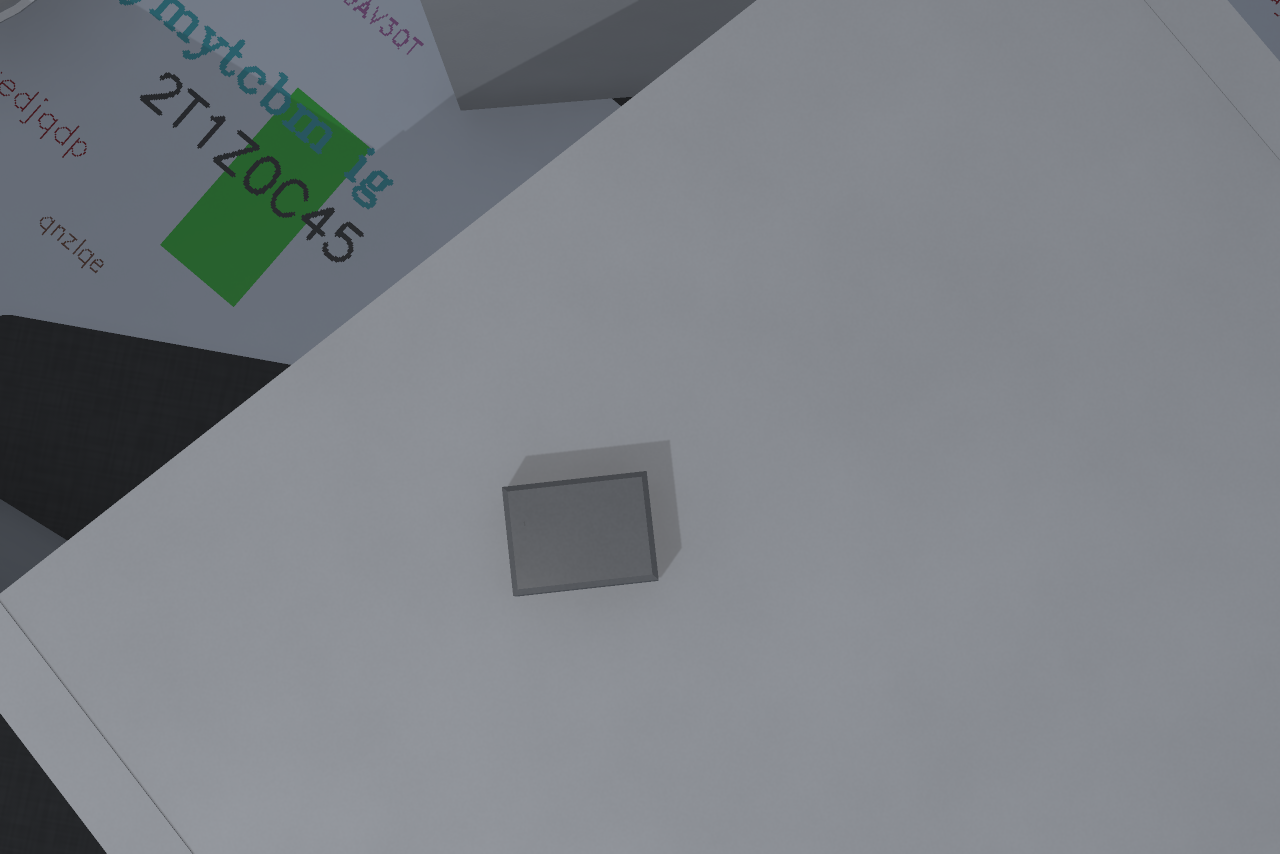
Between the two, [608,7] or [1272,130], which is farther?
[608,7]

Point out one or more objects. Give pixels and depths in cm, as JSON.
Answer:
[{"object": "block", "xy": [580, 533], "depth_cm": 49.0}]

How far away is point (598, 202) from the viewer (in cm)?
51.0

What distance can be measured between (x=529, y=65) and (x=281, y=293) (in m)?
0.129

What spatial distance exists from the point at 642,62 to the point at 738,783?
0.316 meters

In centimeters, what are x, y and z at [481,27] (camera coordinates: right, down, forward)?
(-5.0, -12.7, 67.6)

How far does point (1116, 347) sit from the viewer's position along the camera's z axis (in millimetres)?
506

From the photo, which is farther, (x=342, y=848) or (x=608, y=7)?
(x=608, y=7)

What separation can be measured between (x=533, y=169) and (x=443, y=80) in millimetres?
47

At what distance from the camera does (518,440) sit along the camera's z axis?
0.505m

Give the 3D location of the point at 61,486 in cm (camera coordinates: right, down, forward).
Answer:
(-20.8, 2.1, 76.6)

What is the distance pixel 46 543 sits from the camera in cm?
71.9

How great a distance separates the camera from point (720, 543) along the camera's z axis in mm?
502

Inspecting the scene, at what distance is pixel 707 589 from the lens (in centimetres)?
50.1

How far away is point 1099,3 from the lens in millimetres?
514

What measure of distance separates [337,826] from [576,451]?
0.104 m

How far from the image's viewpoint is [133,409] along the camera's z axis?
769 millimetres
